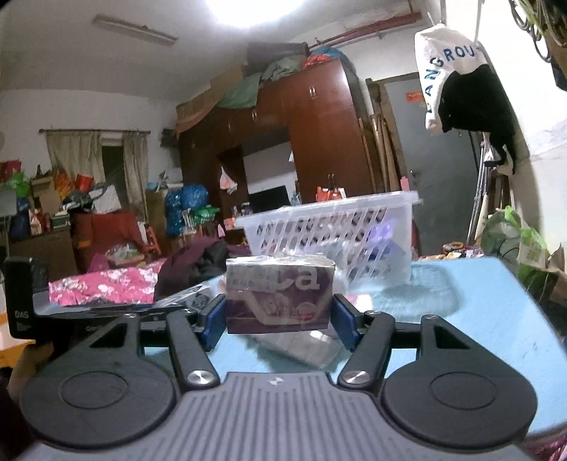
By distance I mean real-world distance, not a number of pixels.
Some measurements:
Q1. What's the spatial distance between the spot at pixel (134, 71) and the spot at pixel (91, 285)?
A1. Roughly 3199 mm.

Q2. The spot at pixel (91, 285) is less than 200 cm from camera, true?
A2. Yes.

